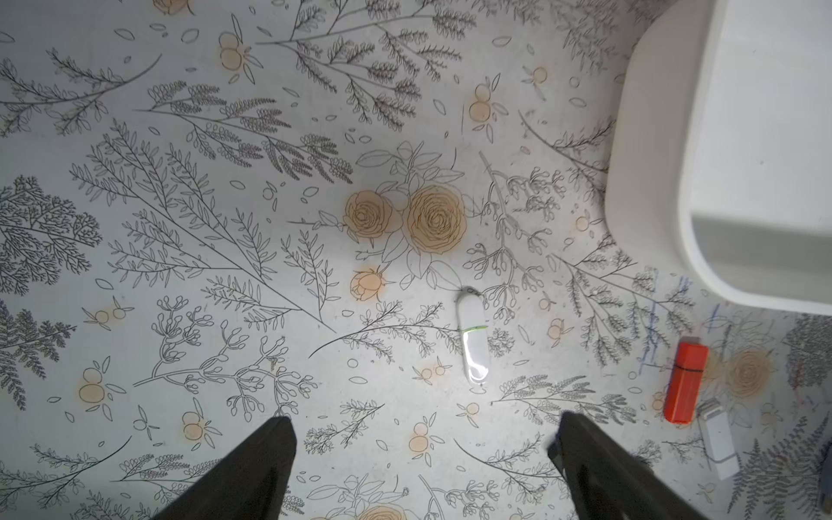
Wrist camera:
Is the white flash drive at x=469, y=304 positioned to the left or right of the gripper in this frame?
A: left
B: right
B: right
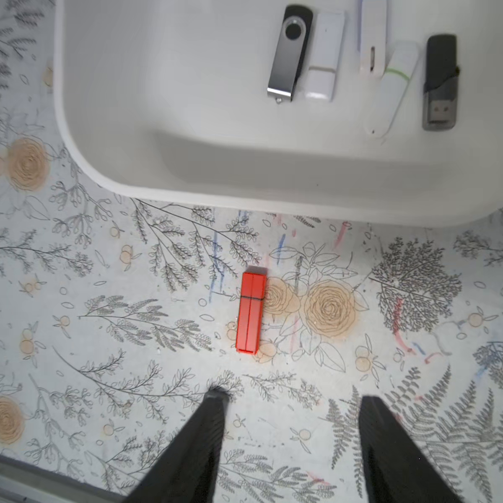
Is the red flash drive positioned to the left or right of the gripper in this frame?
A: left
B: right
A: left
